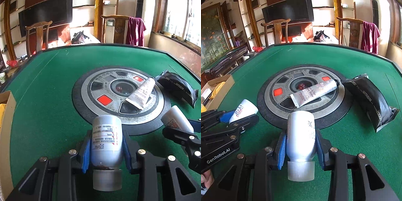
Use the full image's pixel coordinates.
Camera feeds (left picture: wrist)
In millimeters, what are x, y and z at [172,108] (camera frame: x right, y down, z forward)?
(96, 10, 110)

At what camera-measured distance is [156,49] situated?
530mm

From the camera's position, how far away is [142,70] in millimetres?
290

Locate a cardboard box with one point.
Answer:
[4, 127]

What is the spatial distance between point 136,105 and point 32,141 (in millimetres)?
194

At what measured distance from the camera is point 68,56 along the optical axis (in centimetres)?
37.6

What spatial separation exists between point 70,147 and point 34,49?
254.6cm

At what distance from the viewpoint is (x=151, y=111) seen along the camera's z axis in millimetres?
173

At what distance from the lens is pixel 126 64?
12.47 inches

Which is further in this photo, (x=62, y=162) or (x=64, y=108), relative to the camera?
(x=64, y=108)

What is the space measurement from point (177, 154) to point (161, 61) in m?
0.415

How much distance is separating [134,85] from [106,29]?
1.956m

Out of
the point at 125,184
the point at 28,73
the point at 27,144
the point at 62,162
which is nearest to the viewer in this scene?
the point at 62,162

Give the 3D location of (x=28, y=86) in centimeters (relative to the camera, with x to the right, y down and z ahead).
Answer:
(-20.8, -4.4, 23.7)

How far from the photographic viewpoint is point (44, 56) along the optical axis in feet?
1.397

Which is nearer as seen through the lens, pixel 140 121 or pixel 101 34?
pixel 140 121

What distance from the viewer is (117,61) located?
336mm

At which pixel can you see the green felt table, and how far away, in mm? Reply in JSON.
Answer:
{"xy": [45, 101], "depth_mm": 193}

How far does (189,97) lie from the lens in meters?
0.173
